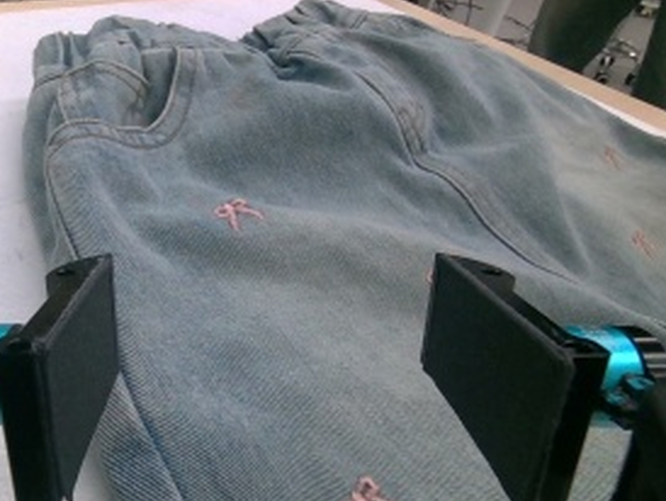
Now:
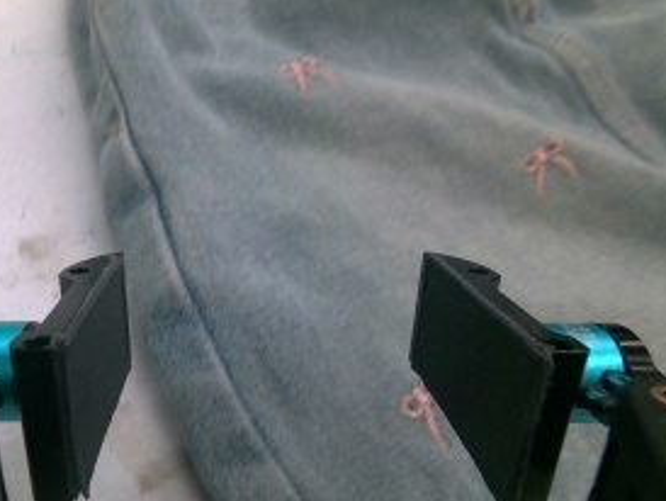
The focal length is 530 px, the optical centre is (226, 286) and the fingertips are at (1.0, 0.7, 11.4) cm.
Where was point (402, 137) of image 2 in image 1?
[324, 262]
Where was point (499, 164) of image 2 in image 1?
[409, 279]
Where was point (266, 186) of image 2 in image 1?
[208, 317]
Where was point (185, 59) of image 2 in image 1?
[131, 208]
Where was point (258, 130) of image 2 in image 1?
[199, 266]
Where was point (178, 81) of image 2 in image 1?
[126, 229]
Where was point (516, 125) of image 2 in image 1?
[419, 244]
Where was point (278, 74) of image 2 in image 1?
[213, 215]
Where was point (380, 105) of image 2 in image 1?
[303, 237]
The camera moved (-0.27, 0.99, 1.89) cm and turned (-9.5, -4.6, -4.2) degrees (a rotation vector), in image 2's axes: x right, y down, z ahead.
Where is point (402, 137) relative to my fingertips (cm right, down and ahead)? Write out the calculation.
Match in image 1: (324, 262)
Lens distortion: small
Without the rotation = (324, 262) rotated by (9.5, 4.6, 4.2) degrees = (376, 180)
Shift in y = 180 - 137 = 43 px
Pixels from centre = 180 - 286 = -106 px
Depth = (focal length × move down - pixels from centre × move ahead) / shift = (530 × 0.99 - (-106) × 1.89) / 43 = (524.7 - (-200.34)) / 43 = 725.04 / 43 = 16.9 cm
Right of the camera = (x - centre x) × depth / focal length = (402 - 226) × 16.9 / 530 = 5.6 cm
Down from the camera = (y - centre y) × depth / focal length = (137 - 286) × 16.9 / 530 = -4.8 cm
From the fingertips = (right, down, depth) - fingertips = (5.6, -4.8, 16.9) - (1.0, 0.7, 11.4) = (4.6, -5.5, 5.5) cm
Is that point where the fingertips would close? no
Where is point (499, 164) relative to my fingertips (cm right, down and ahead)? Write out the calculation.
Match in image 1: (409, 279)
Lens distortion: small
Without the rotation = (409, 279) rotated by (9.5, 4.6, 4.2) degrees = (464, 204)
Shift in y = 204 - 164 = 40 px
Pixels from centre = 204 - 286 = -82 px
Depth = (focal length × move down - pixels from centre × move ahead) / shift = (530 × 0.99 - (-82) × 1.89) / 40 = (524.7 - (-154.98)) / 40 = 679.68 / 40 = 17.0 cm
Right of the camera = (x - centre x) × depth / focal length = (499 - 226) × 17.0 / 530 = 8.8 cm
Down from the camera = (y - centre y) × depth / focal length = (164 - 286) × 17.0 / 530 = -3.9 cm
From the fingertips = (right, down, depth) - fingertips = (8.8, -3.9, 17.0) - (1.0, 0.7, 11.4) = (7.8, -4.6, 5.6) cm
Is that point where the fingertips would close? no
